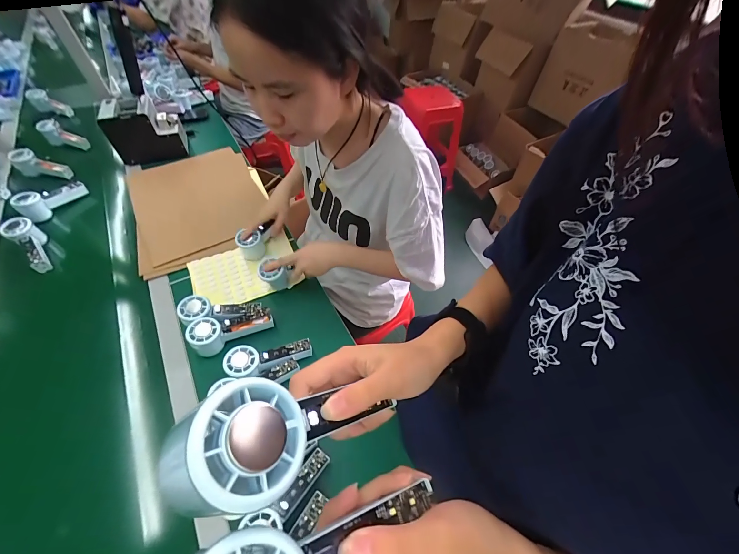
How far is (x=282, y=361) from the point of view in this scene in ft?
1.843

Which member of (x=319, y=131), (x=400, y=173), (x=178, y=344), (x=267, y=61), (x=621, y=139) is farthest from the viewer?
(x=178, y=344)

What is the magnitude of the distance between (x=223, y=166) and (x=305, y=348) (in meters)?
0.695

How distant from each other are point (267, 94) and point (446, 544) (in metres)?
0.477

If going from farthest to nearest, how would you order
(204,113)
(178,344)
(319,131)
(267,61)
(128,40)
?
(204,113), (128,40), (178,344), (319,131), (267,61)

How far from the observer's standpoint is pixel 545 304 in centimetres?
24.1

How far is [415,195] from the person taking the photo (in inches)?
20.93

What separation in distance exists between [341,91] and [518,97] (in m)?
2.131

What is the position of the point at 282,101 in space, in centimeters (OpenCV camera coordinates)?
(-11.3, -22.9, 40.3)

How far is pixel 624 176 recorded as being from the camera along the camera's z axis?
209mm

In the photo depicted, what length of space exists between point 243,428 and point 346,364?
9.9 centimetres

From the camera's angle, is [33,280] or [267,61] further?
[33,280]

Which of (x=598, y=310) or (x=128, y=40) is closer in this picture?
(x=598, y=310)

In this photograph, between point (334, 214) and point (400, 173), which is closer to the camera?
point (400, 173)

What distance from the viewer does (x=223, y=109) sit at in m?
1.452

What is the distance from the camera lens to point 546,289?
24.8 cm

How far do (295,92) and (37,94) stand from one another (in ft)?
4.122

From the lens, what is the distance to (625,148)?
0.671 feet

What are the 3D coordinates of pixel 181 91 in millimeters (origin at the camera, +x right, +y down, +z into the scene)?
(-652, -644, 1077)

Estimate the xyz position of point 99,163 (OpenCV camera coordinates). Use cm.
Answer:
(-85.6, -36.2, 98.4)

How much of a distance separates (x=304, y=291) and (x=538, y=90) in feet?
7.212

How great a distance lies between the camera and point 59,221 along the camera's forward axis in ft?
2.694

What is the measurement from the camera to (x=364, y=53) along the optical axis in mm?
447
